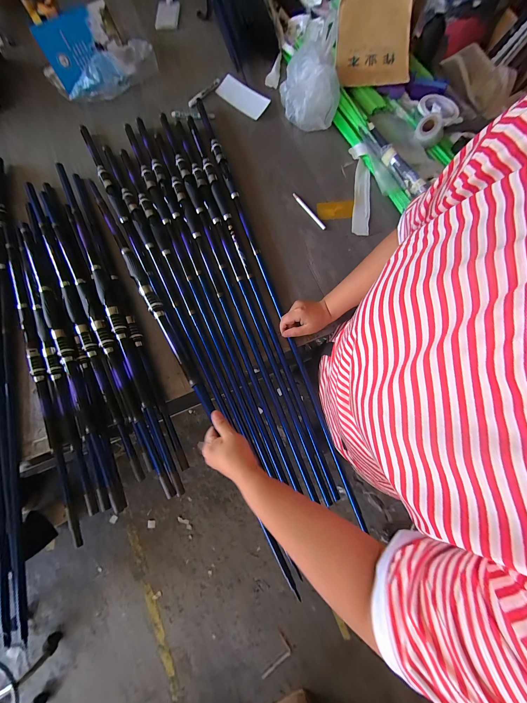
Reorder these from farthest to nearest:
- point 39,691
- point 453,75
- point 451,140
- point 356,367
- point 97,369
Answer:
point 39,691, point 453,75, point 451,140, point 97,369, point 356,367

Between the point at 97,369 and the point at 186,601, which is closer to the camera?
the point at 97,369

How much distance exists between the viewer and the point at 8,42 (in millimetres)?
786

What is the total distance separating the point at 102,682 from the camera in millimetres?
1039

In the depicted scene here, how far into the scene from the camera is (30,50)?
2.448 feet

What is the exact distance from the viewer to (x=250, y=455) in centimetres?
36.8

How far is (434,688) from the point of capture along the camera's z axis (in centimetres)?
19.5

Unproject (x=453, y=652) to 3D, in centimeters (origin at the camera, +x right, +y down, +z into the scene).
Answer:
(14.0, 22.3, 17.8)

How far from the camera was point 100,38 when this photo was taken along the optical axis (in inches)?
26.66

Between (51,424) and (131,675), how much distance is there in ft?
4.47

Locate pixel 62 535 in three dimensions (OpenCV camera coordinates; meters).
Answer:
(-0.990, 0.905, 1.190)

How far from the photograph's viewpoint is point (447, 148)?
2.020 ft

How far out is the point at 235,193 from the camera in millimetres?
599

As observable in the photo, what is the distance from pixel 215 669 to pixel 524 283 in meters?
1.69

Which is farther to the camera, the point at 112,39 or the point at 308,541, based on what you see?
the point at 112,39

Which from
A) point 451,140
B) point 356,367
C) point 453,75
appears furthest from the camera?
point 453,75

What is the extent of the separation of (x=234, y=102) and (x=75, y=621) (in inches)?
84.30

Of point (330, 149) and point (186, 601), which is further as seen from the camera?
point (186, 601)

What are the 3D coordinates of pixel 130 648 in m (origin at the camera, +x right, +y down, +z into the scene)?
(-0.587, 1.309, 1.065)

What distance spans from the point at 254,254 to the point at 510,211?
45.4cm

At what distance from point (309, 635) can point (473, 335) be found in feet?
5.05

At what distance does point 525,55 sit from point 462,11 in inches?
19.53

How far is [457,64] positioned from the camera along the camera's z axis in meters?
0.81
